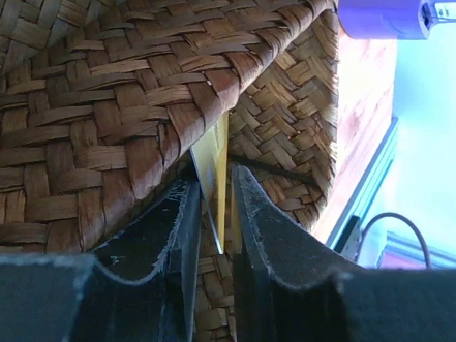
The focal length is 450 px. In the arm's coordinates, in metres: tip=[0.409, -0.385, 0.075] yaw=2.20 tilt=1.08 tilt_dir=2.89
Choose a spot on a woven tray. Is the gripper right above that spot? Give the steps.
Woven tray: pixel (21, 169)
Going straight down, the gripper lands at: (96, 137)
Offset right in the picture ~ -0.063 m
Offset up in the picture ~ 0.020 m, ignoring height (the point only appears below the landing spot because of the viewpoint)
Picture right, in the arm's axes = (cos(yaw), sin(yaw)) = (cos(2.20), sin(2.20)) = (-0.589, 0.808)
Picture up, in the arm's axes = (-sin(yaw), cos(yaw)) = (-0.808, -0.589)
Move = offset right * picture right + offset up * picture up = -0.063 * (-0.589, 0.808) + 0.020 * (-0.808, -0.589) = (0.021, -0.063) m
New position = tip + move = (0.409, -0.385) + (0.021, -0.063) = (0.430, -0.448) m
Distance to move = sqrt(0.021**2 + (-0.063)**2) = 0.066 m
Lined up (within 0.02 m)? 0.066 >= 0.02, so no
